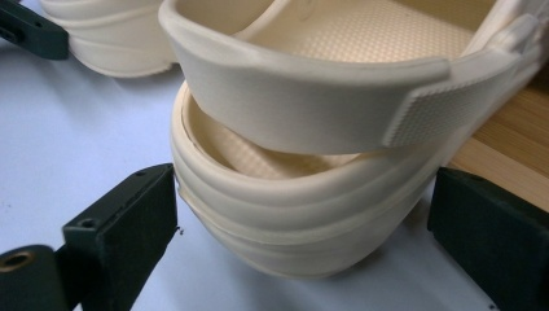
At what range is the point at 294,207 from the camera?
2.66 inches

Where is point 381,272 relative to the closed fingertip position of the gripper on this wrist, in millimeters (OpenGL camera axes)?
(35, -42, -3)

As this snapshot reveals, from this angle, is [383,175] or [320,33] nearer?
[383,175]

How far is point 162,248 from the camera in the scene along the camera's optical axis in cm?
7.8

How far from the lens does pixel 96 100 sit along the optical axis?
0.201 metres

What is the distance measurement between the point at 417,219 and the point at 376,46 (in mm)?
84

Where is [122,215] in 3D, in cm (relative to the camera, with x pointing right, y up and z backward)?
(-3.4, -1.4, -6.3)

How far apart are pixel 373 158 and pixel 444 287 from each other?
80 millimetres

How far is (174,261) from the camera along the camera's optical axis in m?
0.129

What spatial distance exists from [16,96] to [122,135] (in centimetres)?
11.3

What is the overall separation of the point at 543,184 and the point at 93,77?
0.281 metres

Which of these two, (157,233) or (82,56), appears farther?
(82,56)

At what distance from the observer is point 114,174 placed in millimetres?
161

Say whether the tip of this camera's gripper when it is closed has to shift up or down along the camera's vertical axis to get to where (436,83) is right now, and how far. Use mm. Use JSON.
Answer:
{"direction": "up", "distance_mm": 20}

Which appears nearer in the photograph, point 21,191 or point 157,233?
point 157,233

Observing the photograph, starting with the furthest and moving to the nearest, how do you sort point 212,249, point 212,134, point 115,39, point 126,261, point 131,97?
1. point 131,97
2. point 115,39
3. point 212,249
4. point 212,134
5. point 126,261

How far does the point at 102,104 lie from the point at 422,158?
20.5 centimetres

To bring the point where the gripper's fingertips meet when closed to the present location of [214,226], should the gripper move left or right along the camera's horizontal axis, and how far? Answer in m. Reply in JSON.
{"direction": "left", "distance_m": 0.026}

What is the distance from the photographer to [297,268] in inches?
3.29

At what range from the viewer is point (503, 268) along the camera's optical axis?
0.217 ft

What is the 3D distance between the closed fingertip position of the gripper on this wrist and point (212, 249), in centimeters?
5.5

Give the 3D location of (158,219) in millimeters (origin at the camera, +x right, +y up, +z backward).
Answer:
(-31, -18, -76)

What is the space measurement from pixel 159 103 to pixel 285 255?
0.152 meters

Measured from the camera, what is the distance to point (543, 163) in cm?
12.9

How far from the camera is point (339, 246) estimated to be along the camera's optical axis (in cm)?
7.9

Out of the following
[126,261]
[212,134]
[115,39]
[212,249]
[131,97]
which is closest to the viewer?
[126,261]

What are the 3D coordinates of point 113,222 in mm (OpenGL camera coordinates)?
(-34, -14, -60)
